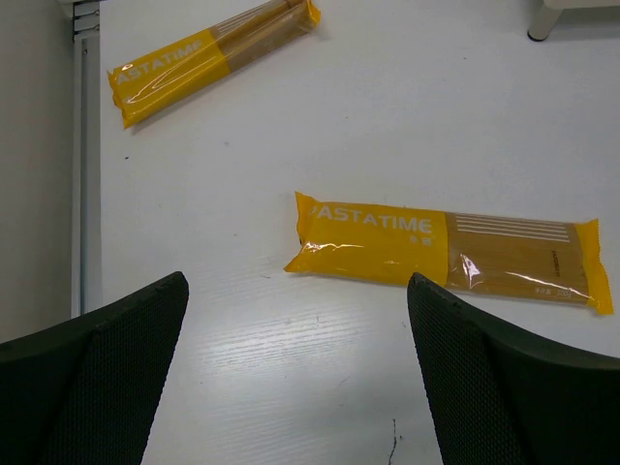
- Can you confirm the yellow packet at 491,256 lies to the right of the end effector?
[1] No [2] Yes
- 2
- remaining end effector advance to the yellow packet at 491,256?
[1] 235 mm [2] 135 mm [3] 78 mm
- 2
